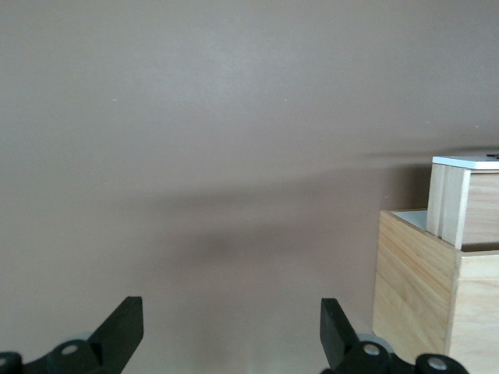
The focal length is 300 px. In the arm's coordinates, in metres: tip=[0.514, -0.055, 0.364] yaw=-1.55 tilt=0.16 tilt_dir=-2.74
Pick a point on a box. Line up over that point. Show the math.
Box: at (463, 202)
Where the gripper would land: (232, 176)
Offset right in the picture ≈ 0.292 m
Offset up in the picture ≈ -0.012 m
Picture right, in the arm's axes = (cos(yaw), sin(yaw)) = (cos(-1.55), sin(-1.55)) = (0.021, -1.000)
Picture up, in the arm's axes = (-sin(yaw), cos(yaw)) = (1.000, 0.021)
Move = offset right × picture right + offset up × picture up = 0.292 × (0.021, -1.000) + (-0.012) × (1.000, 0.021) = (-0.006, -0.292) m
Goal = tip + move = (0.514, -0.055) + (-0.006, -0.292) = (0.508, -0.347) m
Length of the move = √((-0.006)² + (-0.292)²) = 0.292 m
Lined up already (within 0.02 m)? 0.292 ≥ 0.02, so no
